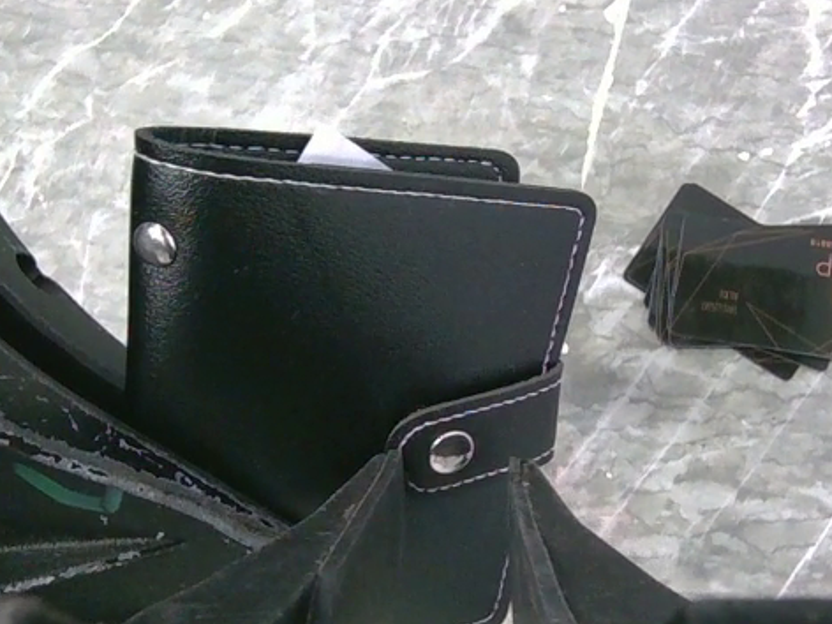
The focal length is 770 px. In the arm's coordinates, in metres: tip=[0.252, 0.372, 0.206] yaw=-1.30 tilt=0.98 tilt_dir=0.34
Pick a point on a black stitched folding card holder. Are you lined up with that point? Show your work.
Black stitched folding card holder: at (355, 293)
Spot straight below the gripper: (451, 473)
Offset right in the image ≈ -0.012 m
Offset up in the image ≈ 0.030 m
Image right, in the arm's axes = (cos(yaw), sin(yaw)) = (cos(-1.30), sin(-1.30)) = (0.267, -0.964)
Image up, in the arm's axes = (-sin(yaw), cos(yaw)) = (0.964, 0.267)
Move = offset right × image right + offset up × image up = -0.012 × (0.267, -0.964) + 0.030 × (0.964, 0.267) = (0.026, 0.020) m
Goal = tip + move = (0.252, 0.372) + (0.026, 0.020) = (0.278, 0.392) m
Length of the move = √(0.026² + 0.020²) = 0.033 m
Lined up (within 0.02 m)? 0.033 ≥ 0.02, so no
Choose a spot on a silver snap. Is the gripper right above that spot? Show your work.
Silver snap: at (453, 446)
Spot straight below the gripper: (451, 473)
Offset right in the image ≈ 0.001 m
Offset up in the image ≈ 0.005 m
Image right, in the arm's axes = (cos(yaw), sin(yaw)) = (cos(-1.30), sin(-1.30)) = (0.267, -0.964)
Image up, in the arm's axes = (-sin(yaw), cos(yaw)) = (0.964, 0.267)
Move = offset right × image right + offset up × image up = 0.001 × (0.267, -0.964) + 0.005 × (0.964, 0.267) = (0.005, 0.000) m
Goal = tip + move = (0.252, 0.372) + (0.005, 0.000) = (0.257, 0.372) m
Length of the move = √(0.005² + 0.000²) = 0.005 m
Lined up (within 0.02 m)? 0.005 < 0.02, so yes
